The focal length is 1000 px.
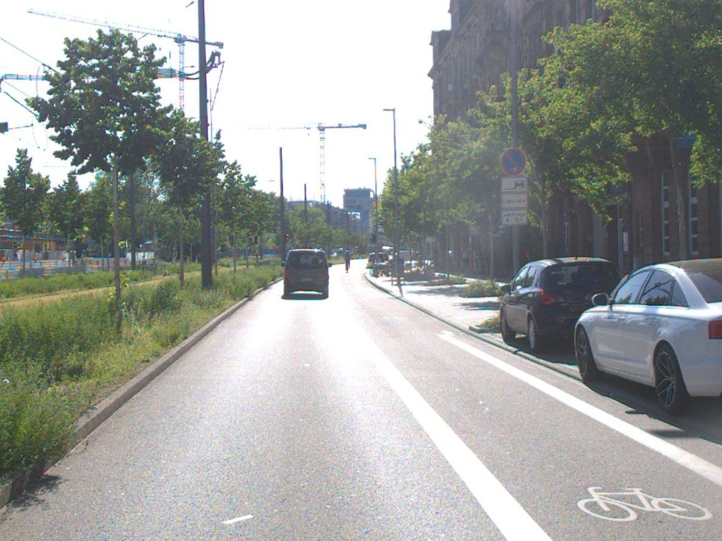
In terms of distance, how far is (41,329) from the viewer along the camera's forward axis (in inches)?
528

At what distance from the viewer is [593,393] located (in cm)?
1174

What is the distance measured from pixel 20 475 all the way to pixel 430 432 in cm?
373

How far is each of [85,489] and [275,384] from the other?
5.64m

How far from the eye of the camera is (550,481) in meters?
7.12

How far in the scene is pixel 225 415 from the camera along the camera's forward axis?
31.4ft

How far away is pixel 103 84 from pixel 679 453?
38.8ft

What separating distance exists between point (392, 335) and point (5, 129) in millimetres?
17977

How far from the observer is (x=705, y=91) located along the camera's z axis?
17161 millimetres

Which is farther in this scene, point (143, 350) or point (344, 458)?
point (143, 350)

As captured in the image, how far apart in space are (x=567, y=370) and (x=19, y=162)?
37.9m

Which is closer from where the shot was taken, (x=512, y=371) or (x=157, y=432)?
(x=157, y=432)

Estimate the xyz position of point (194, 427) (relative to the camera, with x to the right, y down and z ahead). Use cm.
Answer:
(-149, 134, 894)

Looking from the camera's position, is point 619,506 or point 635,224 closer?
point 619,506

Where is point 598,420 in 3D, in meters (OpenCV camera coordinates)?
(2.26, 1.36, 9.70)

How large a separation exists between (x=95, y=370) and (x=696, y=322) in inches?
274

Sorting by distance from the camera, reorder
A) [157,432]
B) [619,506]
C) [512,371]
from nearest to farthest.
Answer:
1. [619,506]
2. [157,432]
3. [512,371]

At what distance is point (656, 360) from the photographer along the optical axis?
1054 cm

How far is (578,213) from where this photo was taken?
1632 inches

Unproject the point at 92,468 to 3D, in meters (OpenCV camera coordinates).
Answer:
(-1.93, 1.36, 7.17)

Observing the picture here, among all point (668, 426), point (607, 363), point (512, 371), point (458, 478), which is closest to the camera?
point (458, 478)

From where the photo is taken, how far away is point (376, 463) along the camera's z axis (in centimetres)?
755

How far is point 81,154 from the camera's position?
1699 centimetres
